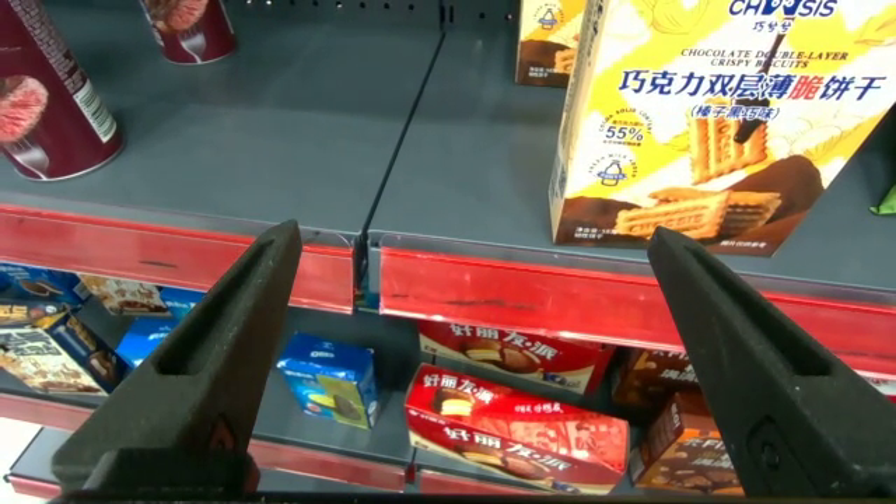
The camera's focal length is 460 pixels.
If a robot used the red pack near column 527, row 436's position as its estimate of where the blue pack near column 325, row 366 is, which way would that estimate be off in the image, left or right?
right
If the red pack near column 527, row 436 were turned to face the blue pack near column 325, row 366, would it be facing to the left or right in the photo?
left
